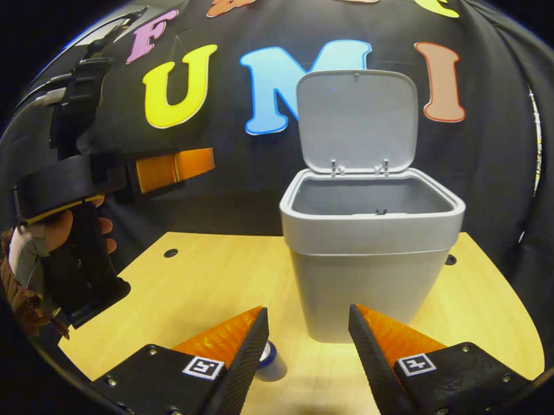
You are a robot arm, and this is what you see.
is the spot at (346,325) nearer to camera compared to the spot at (312,337)
Reply YES or NO.
YES
Determine whether the wooden table at pixel (210,286) is positioned at a distance of less than 97 cm from the camera. Reply YES or NO.
YES
Could you tell me how far apart the spot at (375,208) and the spot at (392,266) really are (centimeters)? Leave out the unit.
18.6
How far apart, point to point, are the grey desktop bin at pixel (371,266) and the spot at (390,227) (centimeters)? Leave out the unit.
5.8
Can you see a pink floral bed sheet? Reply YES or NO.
NO
